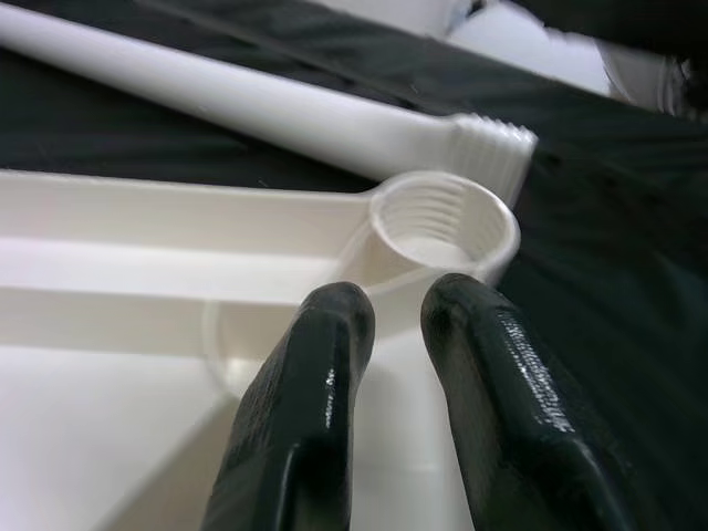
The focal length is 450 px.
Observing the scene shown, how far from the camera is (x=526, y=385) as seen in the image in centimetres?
6.0

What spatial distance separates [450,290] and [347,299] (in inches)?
0.79

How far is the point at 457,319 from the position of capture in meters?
0.077

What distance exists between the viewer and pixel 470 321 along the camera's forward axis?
73 mm

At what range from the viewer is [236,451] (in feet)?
0.197

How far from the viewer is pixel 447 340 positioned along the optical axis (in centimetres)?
8.2

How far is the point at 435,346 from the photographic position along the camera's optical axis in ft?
0.304

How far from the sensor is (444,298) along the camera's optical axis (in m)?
0.085

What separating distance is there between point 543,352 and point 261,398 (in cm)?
4.2

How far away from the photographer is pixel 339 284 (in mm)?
99

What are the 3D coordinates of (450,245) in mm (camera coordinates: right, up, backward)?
(34, 8, -163)

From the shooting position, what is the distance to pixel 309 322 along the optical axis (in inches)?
2.95

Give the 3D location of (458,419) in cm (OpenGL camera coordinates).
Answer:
(1.8, -2.7, -7.9)

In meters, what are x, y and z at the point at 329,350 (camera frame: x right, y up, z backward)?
(-0.004, -0.012, -0.067)
